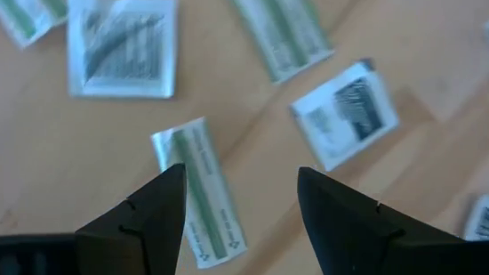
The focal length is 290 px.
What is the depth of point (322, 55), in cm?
16.9
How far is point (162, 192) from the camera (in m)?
0.081
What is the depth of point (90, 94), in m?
0.158
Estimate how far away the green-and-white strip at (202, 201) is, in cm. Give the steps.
Actual size ≈ 9.0 cm
Opposite edges: (176, 127), (223, 262)
Size in pixels = √((223 − 176)² + (262 − 127)²) = 143 px
Distance from the camera = focal length × actual size / size in pixels = 290 × 9.0 / 143 = 18.3 cm
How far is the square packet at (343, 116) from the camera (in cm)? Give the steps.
Actual size ≈ 5.8 cm
Opposite edges: (306, 140), (385, 90)
Size in pixels = √((385 − 306)² + (140 − 90)²) = 93 px
Distance from the camera = focal length × actual size / size in pixels = 290 × 5.8 / 93 = 18.1 cm
